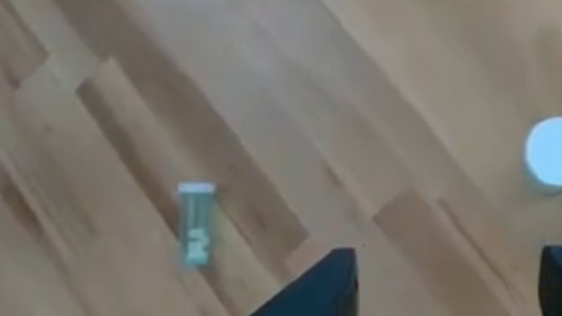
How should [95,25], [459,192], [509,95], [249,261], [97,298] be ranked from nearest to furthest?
1. [509,95]
2. [459,192]
3. [249,261]
4. [97,298]
5. [95,25]

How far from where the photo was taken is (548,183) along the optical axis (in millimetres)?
209

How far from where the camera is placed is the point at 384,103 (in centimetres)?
45.7

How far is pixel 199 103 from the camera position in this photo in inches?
20.15

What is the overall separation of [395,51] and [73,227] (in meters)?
0.34

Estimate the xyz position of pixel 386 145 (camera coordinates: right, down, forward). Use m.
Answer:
(0.081, -0.009, 0.452)

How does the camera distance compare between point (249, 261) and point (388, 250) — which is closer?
point (388, 250)

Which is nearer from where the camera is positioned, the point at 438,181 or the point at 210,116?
the point at 438,181

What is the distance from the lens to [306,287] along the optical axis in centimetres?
8.7

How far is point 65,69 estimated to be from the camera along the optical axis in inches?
22.10

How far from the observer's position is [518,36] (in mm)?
282

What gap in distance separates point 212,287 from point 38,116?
0.22 metres

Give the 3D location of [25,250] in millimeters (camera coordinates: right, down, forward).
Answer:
(-208, 77, 547)

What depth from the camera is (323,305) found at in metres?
0.08

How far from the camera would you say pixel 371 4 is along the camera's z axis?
31.1cm

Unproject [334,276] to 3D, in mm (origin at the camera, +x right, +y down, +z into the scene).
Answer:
(8, 18, 91)

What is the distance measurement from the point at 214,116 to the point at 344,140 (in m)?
0.11

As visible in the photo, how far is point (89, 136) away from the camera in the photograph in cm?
54.2

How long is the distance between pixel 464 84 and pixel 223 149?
0.824ft

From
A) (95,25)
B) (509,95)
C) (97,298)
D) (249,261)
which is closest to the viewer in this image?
(509,95)

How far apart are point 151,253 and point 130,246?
19 mm

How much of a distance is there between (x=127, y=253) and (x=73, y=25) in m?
0.21
